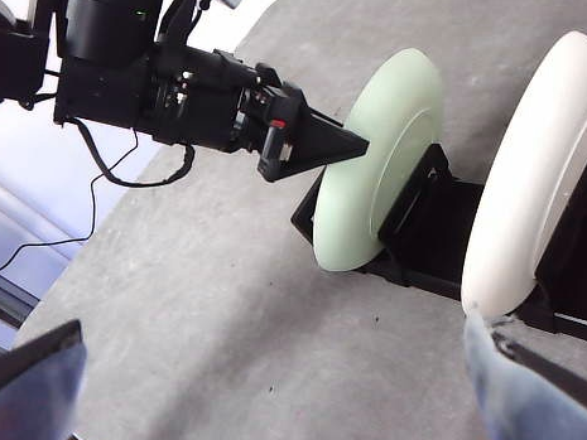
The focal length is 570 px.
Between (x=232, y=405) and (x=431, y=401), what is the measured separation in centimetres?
38.8

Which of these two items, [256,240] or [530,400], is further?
[256,240]

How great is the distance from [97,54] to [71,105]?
0.035 metres

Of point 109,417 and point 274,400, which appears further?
point 109,417

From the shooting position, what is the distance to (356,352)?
50.8 cm

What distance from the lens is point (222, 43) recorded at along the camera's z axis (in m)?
1.140

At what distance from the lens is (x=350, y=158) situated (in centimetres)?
41.7

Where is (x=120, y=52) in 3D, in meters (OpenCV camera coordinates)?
(-0.095, -0.092, 0.313)

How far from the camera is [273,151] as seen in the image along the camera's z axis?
14.40 inches

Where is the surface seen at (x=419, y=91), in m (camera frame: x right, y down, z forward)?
(0.100, -0.102, 0.455)

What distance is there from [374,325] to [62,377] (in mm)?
441

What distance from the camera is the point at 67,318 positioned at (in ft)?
2.622

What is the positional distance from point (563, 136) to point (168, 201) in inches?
24.19

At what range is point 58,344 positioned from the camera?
0.097 metres

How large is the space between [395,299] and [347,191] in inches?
5.41

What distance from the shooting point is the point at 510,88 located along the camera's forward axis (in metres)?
0.608

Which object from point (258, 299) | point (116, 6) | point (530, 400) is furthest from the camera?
point (258, 299)

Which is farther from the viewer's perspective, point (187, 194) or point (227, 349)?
point (187, 194)

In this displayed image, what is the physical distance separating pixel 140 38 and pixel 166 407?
411 millimetres

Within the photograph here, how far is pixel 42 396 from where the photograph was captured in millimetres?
92

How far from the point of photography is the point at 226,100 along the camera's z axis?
14.02 inches

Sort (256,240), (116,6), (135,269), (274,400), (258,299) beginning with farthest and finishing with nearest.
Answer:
(135,269)
(256,240)
(258,299)
(274,400)
(116,6)

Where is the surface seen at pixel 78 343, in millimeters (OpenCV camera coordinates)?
(-40, 23, 105)
